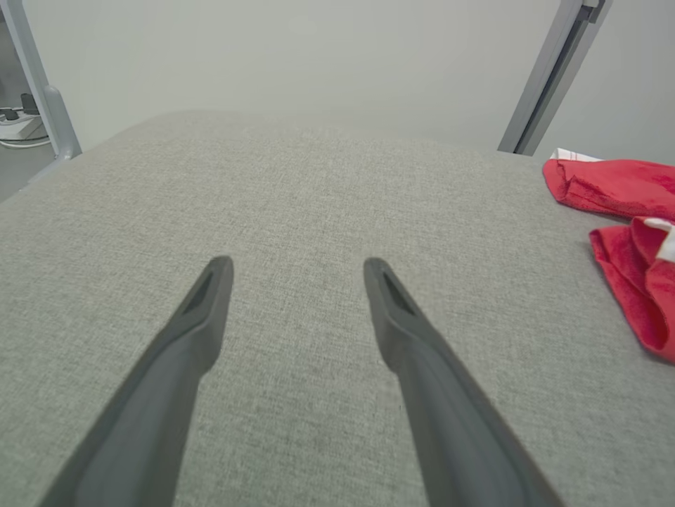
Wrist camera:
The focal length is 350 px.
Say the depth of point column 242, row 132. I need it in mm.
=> 344 millimetres.
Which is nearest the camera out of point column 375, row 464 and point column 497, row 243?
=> Point column 375, row 464.
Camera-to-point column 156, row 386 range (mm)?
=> 64 millimetres.
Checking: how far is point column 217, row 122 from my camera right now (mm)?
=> 365 millimetres.
